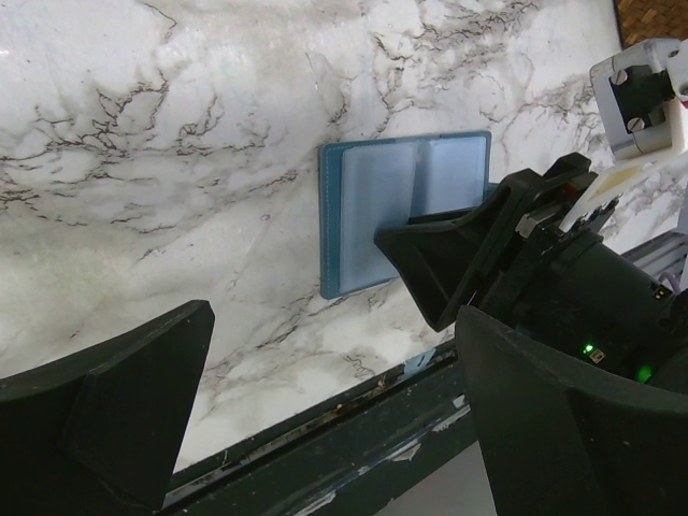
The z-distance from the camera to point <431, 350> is 38.4 centimeters.
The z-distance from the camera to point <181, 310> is 13.3 centimeters.
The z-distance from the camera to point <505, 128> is 34.6 centimeters.
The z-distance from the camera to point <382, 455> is 37.9 centimeters.
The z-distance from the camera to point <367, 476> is 37.3 centimeters.
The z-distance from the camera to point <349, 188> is 26.7 centimeters.
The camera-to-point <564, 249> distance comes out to 19.5 centimeters.
